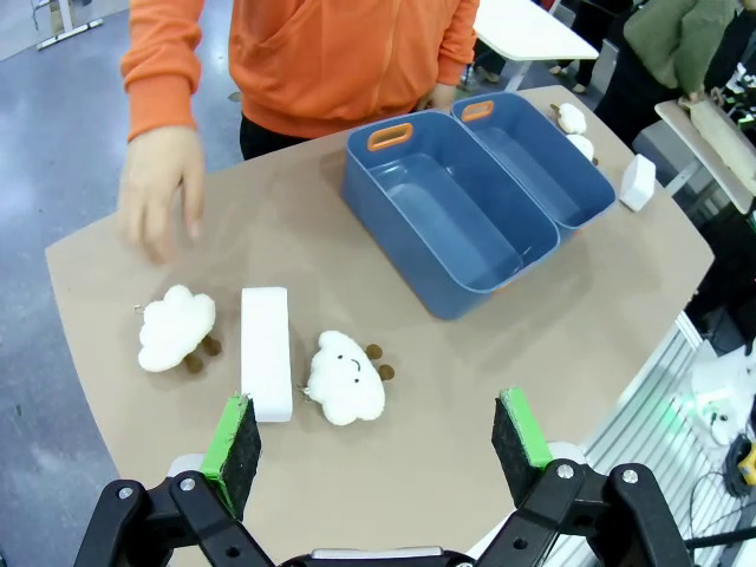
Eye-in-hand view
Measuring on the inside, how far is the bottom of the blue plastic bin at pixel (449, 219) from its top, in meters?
0.088

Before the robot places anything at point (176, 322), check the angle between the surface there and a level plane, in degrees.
17

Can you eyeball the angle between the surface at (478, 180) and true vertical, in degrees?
1

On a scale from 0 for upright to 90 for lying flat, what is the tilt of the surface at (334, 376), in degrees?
75

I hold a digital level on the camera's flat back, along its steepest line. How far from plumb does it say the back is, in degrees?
57

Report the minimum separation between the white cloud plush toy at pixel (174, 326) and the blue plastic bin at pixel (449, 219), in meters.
0.220

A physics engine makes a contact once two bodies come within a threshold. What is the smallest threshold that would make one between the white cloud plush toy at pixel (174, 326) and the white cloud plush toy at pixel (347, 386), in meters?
0.119

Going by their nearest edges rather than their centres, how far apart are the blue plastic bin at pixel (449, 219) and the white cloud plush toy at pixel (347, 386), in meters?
0.111

